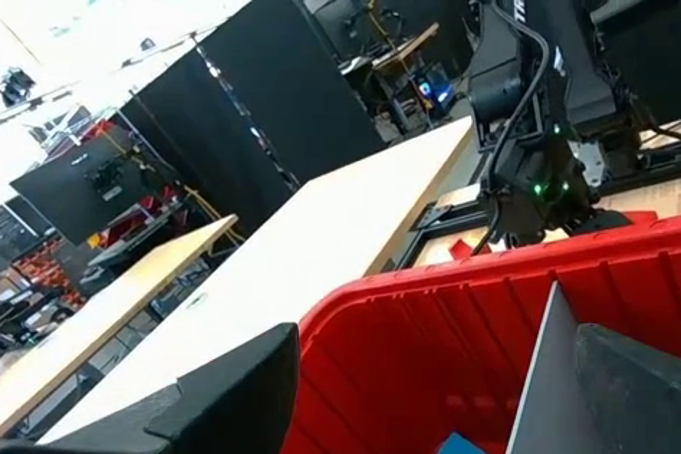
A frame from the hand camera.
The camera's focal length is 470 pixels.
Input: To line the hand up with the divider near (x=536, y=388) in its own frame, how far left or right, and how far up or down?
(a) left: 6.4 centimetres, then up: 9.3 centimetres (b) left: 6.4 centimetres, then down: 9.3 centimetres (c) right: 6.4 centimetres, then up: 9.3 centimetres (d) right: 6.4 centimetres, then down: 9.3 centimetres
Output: d
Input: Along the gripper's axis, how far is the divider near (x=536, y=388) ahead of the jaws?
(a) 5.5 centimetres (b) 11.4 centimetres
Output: b
